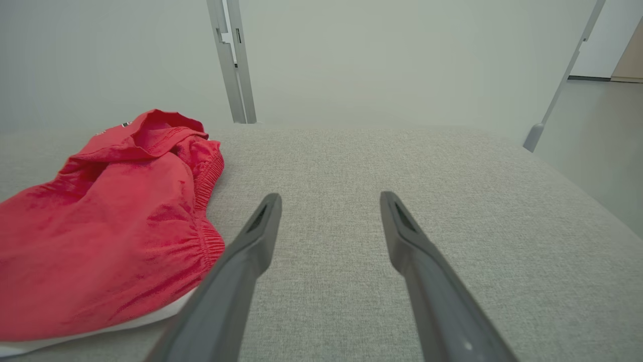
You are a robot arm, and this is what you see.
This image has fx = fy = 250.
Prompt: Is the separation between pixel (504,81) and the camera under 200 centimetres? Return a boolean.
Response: true

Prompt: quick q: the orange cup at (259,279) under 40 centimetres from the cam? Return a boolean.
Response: no orange cup in view

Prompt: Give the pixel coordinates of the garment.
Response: (100,225)

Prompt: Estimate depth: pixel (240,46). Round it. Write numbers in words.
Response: sixty-eight centimetres

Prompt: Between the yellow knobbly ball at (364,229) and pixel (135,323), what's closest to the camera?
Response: yellow knobbly ball not visible

